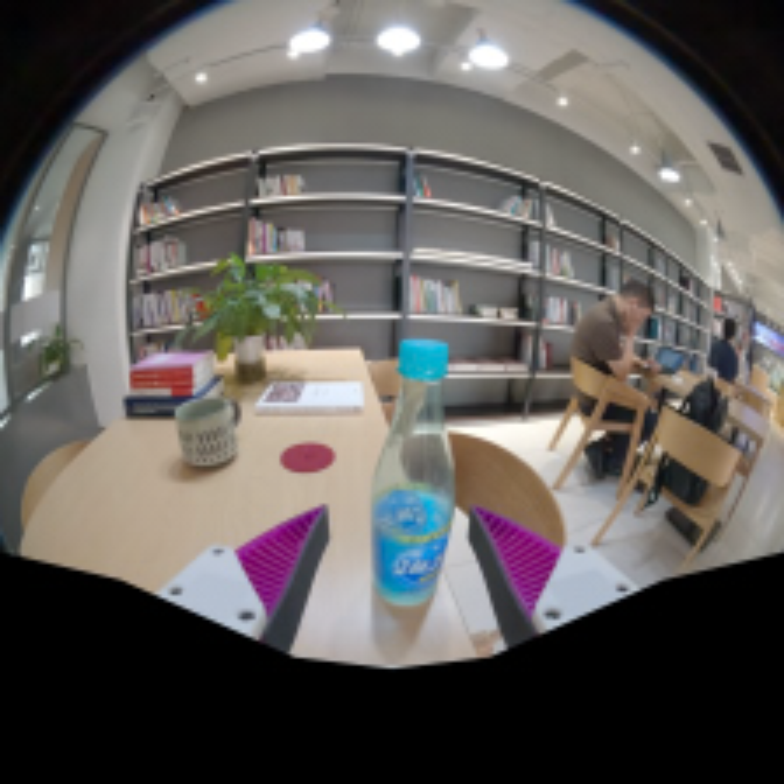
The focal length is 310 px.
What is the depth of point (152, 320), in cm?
178.3
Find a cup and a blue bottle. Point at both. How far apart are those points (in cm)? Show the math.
Cup: at (204, 428), depth ≈ 38.2 cm
Blue bottle: at (414, 470), depth ≈ 18.8 cm
Offset across the image ≈ 28.8 cm
Depth offset = 38.2 - 18.8 = 19.4 cm
Straight-line distance = sqrt(offset across the image^2 + depth offset^2) = sqrt(28.8^2 + 19.4^2) = 34.7 cm
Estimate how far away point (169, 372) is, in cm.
55.1
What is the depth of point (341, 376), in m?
0.895
